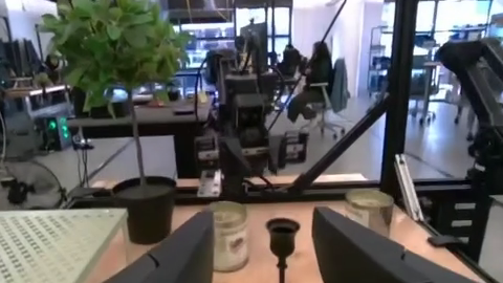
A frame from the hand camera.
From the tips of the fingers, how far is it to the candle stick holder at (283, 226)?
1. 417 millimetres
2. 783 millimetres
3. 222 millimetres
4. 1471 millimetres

3.

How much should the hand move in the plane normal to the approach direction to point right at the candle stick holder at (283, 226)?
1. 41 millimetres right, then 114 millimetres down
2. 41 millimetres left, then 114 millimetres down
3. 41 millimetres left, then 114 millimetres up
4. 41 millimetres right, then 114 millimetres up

1.

